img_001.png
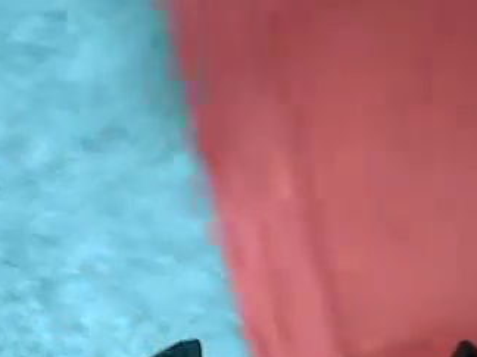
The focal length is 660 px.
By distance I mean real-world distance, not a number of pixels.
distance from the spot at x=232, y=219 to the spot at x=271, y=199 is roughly 1.1 cm
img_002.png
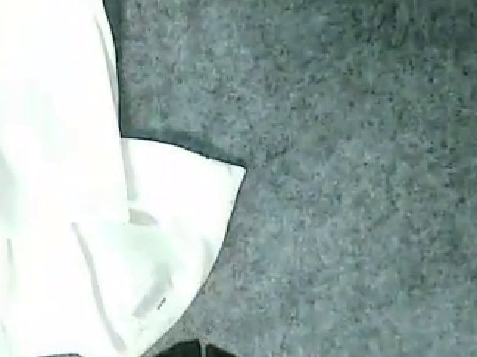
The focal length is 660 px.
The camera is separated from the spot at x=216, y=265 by 22.7 cm.
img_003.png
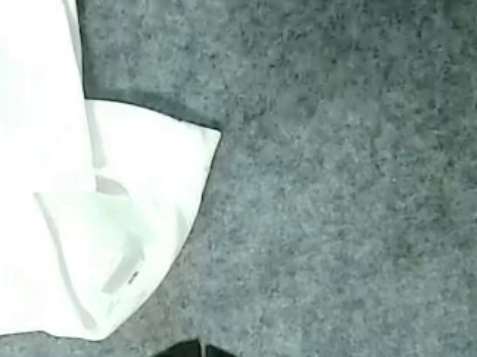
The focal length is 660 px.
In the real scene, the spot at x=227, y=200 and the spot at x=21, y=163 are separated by 6.3 cm, point to point.
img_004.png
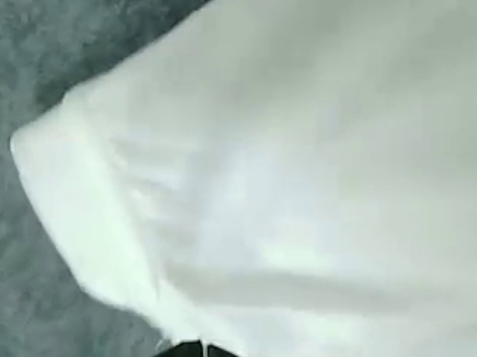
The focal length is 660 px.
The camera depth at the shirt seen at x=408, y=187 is 20.7 cm.
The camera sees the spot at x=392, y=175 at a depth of 20.7 cm.
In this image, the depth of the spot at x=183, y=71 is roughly 20.8 cm.
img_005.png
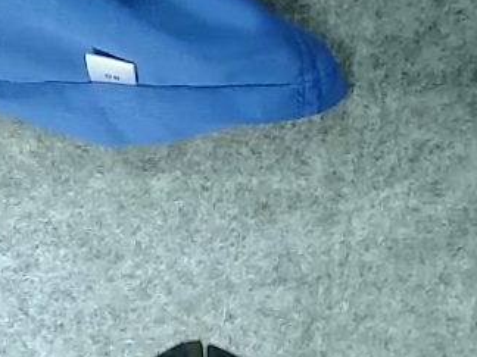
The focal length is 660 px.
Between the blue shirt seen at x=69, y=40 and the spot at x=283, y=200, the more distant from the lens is the spot at x=283, y=200.
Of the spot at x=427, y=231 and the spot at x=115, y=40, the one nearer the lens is the spot at x=115, y=40.
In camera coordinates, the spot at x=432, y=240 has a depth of 22.4 cm.
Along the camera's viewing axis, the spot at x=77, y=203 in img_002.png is 21.1 cm out.
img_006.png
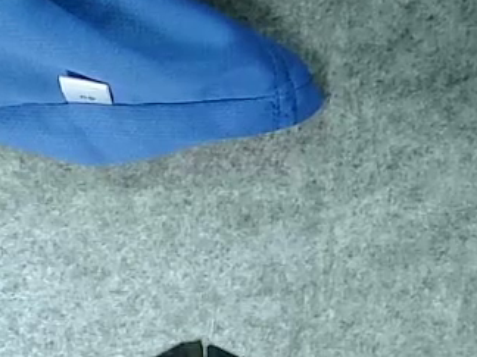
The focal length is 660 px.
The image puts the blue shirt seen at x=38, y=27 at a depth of 18.2 cm.
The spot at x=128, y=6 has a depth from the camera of 19.5 cm.
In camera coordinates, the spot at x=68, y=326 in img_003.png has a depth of 19.9 cm.
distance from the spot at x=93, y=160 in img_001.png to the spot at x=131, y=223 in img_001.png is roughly 1.8 cm
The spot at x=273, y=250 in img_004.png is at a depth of 21.4 cm.
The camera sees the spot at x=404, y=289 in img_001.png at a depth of 17.3 cm.
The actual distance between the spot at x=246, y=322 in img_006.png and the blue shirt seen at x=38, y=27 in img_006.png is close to 12.0 cm.
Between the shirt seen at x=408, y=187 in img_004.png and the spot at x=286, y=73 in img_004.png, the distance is 5.2 cm.
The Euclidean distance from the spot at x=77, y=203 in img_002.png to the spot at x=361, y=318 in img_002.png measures 10.3 cm.
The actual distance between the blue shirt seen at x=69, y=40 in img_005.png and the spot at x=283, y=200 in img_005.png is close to 8.7 cm.
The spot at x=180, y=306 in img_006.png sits 23.9 cm from the camera.
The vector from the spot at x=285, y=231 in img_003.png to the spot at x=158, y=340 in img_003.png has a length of 5.8 cm.
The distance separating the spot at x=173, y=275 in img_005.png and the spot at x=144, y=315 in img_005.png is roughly 1.9 cm.
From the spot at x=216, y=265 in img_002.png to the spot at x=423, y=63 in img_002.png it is 9.3 cm.
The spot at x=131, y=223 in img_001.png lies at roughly 16.4 cm from the camera.
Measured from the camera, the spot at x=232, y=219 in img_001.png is 16.5 cm away.
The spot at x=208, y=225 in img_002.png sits 21.7 cm from the camera.
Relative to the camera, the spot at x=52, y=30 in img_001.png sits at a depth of 15.0 cm.
